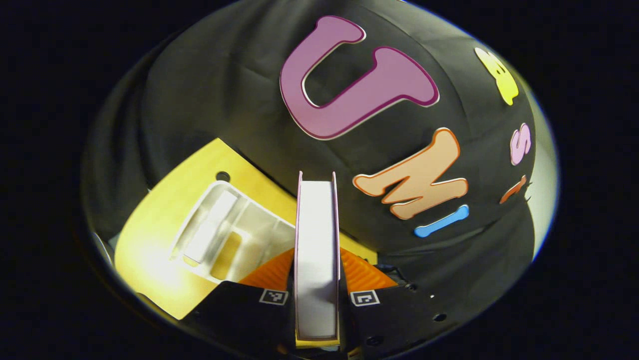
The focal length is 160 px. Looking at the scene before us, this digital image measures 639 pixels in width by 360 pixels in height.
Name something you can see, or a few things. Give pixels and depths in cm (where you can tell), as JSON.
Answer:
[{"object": "yellow table", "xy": [164, 200]}, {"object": "white bookshelf", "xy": [224, 235]}, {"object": "book", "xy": [317, 230], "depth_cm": 12.4}]

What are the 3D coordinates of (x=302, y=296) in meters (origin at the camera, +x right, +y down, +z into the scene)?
(-0.012, 0.090, 0.087)

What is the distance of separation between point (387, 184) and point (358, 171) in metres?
0.090

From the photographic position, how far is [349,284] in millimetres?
83

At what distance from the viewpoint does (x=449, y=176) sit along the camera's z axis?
35.2cm

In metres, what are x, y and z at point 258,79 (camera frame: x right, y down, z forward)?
(-0.150, -0.296, 0.294)

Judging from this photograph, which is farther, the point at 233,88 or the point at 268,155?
the point at 268,155

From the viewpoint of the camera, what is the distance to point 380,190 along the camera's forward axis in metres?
0.426

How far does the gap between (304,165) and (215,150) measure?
342 millimetres

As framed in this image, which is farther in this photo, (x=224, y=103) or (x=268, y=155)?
(x=268, y=155)

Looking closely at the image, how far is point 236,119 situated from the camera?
1.290 feet

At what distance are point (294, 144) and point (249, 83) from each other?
23.4 centimetres

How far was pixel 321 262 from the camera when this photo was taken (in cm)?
10.6

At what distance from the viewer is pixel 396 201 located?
1.493 feet

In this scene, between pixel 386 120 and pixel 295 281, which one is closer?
pixel 295 281

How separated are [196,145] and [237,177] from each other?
0.730ft

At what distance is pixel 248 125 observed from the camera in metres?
0.406

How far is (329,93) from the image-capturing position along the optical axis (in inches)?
11.06
